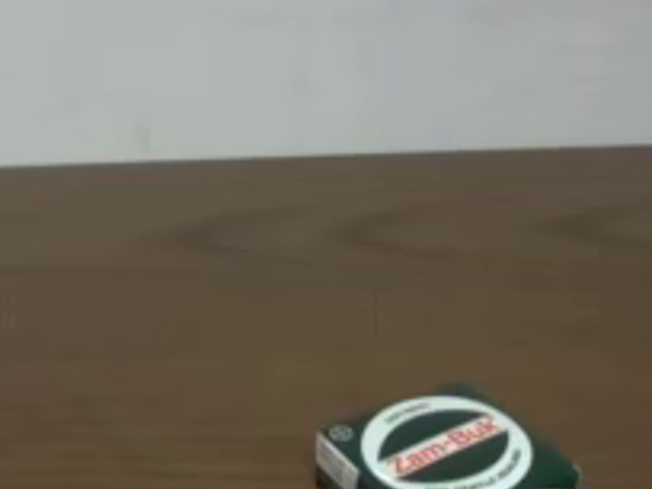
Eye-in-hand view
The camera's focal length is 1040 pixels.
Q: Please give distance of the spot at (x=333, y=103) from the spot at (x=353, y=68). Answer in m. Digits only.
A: 0.023
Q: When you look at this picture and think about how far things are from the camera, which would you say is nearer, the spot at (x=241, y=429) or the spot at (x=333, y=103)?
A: spot at (x=241, y=429)
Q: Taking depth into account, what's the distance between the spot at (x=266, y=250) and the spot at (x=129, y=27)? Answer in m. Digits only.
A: 0.166
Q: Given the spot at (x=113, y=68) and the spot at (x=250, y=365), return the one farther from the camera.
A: spot at (x=113, y=68)
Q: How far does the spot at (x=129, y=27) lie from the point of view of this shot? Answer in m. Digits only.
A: 0.595
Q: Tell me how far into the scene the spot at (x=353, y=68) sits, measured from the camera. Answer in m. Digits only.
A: 0.609
